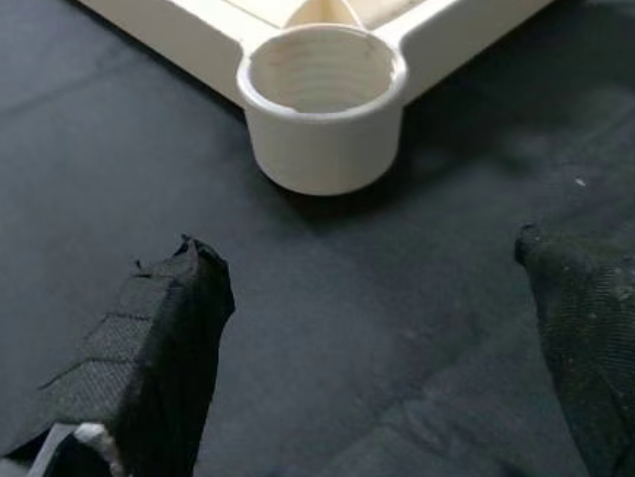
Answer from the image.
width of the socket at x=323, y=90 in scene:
0.051 meters
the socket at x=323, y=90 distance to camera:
0.220 meters
